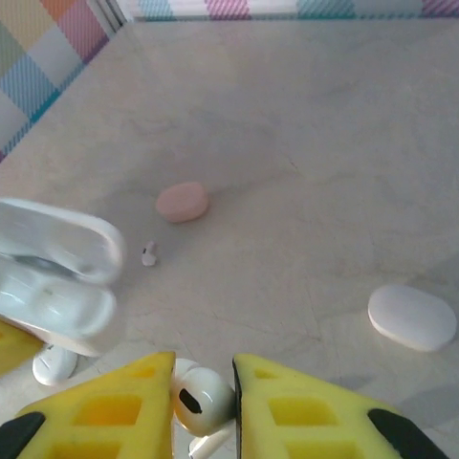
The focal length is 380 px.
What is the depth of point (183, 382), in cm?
9.4
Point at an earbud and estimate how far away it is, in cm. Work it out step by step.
Location: (202, 396)
Endpoints: (203, 367), (203, 436)
Size in the image = 436 − 367 = 69 px
Real size ≈ 1.8 cm
Distance = focal length × real size / size in the image = 380 × 1.8 / 69 = 9.9 cm
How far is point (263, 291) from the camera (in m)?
0.359
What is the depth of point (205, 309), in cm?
37.2
